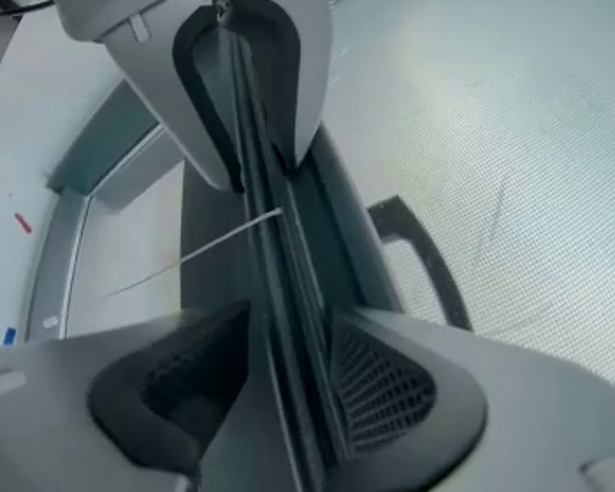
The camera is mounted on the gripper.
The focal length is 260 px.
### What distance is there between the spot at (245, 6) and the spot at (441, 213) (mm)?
The distance is about 166 mm.

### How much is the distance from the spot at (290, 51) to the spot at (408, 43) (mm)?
approx 197 mm

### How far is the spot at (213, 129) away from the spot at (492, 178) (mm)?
Close to 175 mm.

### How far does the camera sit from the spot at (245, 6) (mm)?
The depth is 80 mm.

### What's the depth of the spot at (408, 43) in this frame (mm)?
Estimated at 209 mm.

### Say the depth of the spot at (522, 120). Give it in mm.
Maybe 147 mm.

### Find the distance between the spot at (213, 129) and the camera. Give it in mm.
Its depth is about 108 mm.

